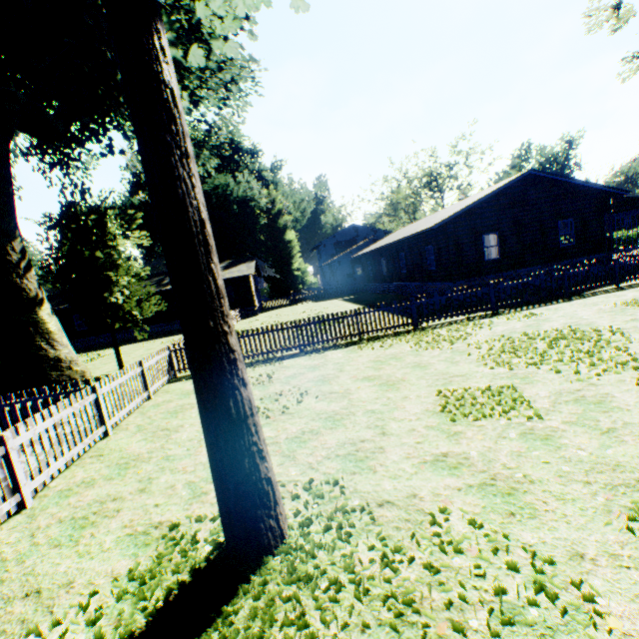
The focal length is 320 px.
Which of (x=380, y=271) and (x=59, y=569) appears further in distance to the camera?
(x=380, y=271)

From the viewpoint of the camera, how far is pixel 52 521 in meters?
4.71

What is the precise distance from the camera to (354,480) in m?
4.38

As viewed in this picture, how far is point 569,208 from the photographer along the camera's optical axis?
19562 mm

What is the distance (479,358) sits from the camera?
830 cm

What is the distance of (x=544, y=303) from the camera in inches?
543

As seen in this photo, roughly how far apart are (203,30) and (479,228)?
1691 cm

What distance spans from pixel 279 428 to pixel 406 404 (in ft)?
8.55

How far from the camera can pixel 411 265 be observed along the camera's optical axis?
24828mm

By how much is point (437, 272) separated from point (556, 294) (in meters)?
7.63

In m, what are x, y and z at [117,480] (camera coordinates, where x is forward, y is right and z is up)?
(5.53, -3.50, -2.79)

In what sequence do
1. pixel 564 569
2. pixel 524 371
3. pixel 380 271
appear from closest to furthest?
pixel 564 569
pixel 524 371
pixel 380 271

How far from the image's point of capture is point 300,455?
526 cm

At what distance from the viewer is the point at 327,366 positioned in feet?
33.2

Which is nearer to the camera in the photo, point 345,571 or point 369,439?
point 345,571

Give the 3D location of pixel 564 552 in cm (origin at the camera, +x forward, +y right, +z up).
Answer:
(287, 220, -209)

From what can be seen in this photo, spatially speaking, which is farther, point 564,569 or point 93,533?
point 93,533

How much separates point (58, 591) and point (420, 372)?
7260mm

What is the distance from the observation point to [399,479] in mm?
4234

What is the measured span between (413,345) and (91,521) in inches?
360

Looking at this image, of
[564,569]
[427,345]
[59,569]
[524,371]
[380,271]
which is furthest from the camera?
[380,271]

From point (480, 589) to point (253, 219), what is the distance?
45.2 metres

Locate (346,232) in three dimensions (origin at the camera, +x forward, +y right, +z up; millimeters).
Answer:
(51406, 4418, 14056)
